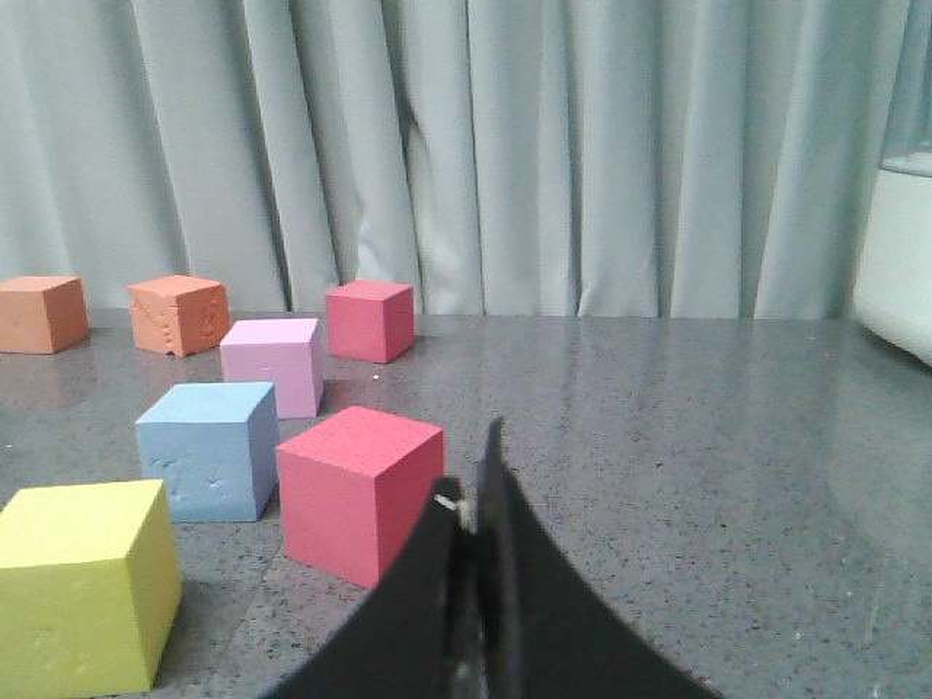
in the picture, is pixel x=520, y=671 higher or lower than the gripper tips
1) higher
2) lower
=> 2) lower
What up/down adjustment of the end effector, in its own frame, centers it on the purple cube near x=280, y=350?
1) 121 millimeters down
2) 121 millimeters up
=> 1) 121 millimeters down
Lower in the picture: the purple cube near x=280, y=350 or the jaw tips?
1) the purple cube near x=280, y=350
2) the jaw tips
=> 2) the jaw tips
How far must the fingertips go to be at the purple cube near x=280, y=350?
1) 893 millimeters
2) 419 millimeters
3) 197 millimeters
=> 2) 419 millimeters
